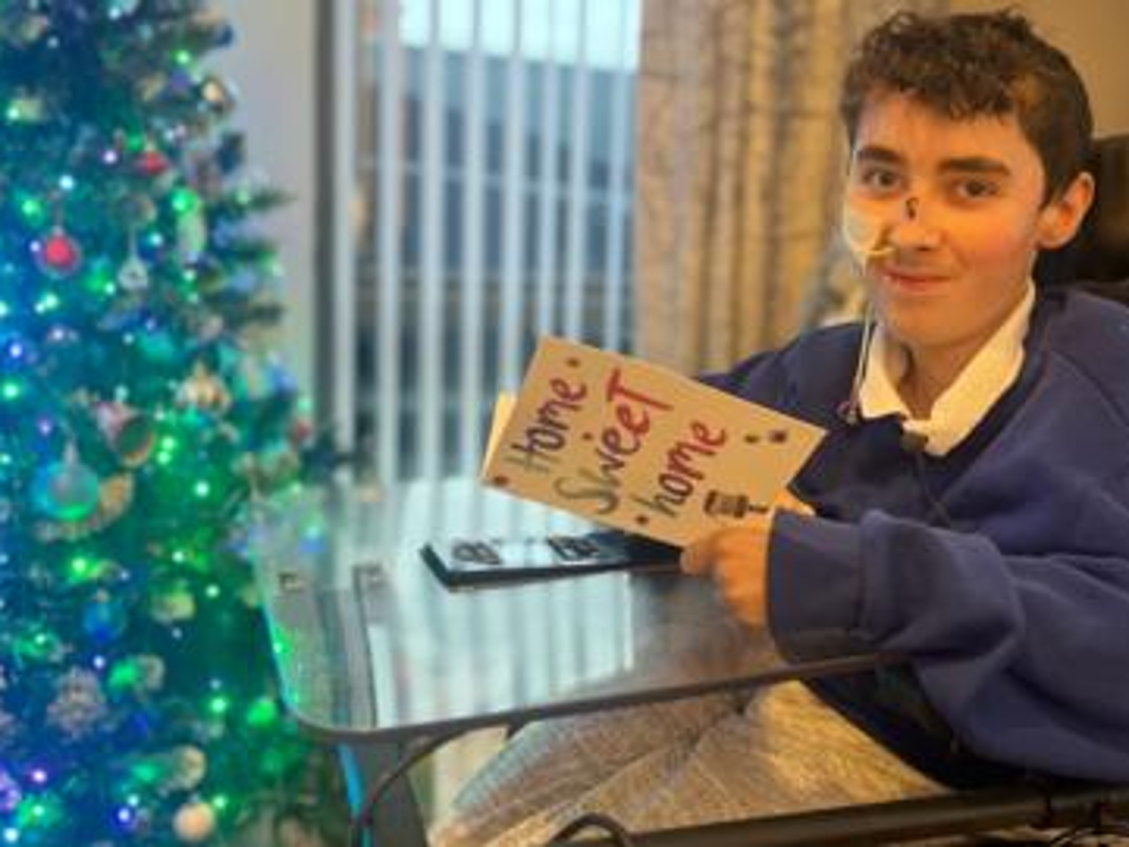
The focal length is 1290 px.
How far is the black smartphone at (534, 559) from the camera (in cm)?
118.1
